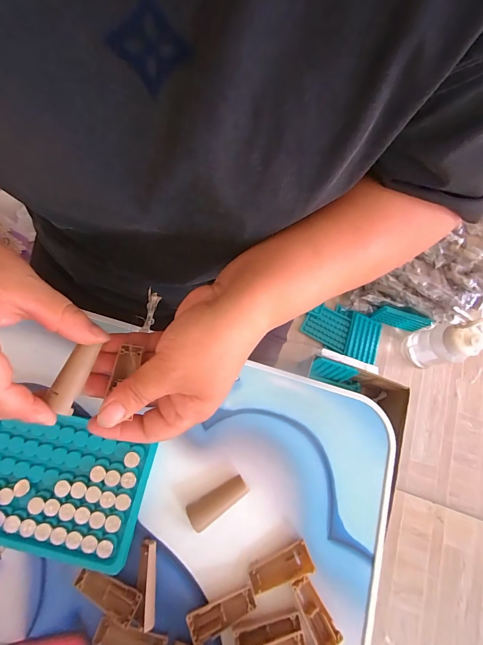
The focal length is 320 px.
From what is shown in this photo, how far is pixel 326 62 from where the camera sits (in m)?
0.139

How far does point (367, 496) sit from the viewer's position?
0.271 meters

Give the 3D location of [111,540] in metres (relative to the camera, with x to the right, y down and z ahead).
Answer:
(-0.095, 0.159, 0.239)

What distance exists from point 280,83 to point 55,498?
0.302 metres

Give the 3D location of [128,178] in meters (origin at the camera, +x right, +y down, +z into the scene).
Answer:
(-0.070, -0.089, 0.191)

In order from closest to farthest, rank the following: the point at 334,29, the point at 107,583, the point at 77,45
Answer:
the point at 334,29 → the point at 77,45 → the point at 107,583

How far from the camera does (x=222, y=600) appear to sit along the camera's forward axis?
24.5cm

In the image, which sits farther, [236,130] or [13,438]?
[13,438]

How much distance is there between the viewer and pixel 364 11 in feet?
0.409

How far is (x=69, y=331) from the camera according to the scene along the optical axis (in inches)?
7.52

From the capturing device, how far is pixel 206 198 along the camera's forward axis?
0.189 m

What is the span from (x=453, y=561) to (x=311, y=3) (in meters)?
1.007

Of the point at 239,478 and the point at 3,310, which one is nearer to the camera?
the point at 3,310

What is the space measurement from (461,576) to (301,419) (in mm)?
775

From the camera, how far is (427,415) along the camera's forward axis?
83.1 cm

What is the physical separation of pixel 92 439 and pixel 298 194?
236mm

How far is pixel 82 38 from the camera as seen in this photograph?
0.493ft

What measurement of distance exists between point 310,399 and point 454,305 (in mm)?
603

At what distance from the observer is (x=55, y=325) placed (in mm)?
189

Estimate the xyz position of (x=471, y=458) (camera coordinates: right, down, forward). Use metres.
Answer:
(0.574, 0.336, 0.824)

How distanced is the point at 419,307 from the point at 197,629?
2.498ft

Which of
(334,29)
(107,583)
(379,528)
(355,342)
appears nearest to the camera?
(334,29)

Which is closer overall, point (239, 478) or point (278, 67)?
point (278, 67)
